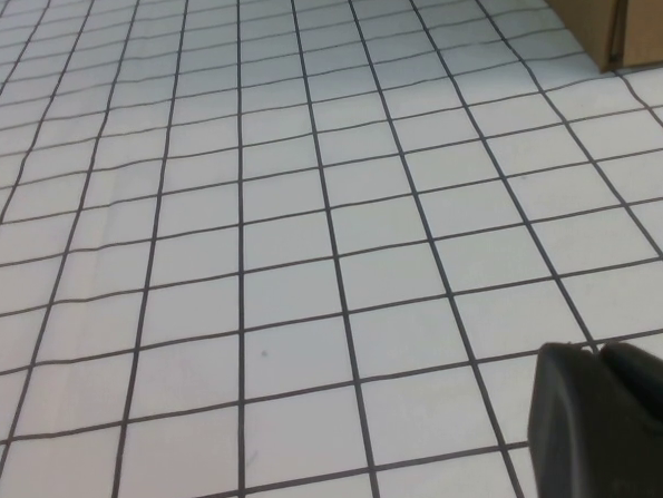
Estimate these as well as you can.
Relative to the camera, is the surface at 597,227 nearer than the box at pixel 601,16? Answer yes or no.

yes

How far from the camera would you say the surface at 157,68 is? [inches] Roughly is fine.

approximately 20 inches

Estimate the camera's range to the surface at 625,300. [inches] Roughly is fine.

approximately 11 inches

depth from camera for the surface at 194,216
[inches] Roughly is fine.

approximately 15 inches

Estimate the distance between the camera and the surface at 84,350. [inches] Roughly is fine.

approximately 12 inches

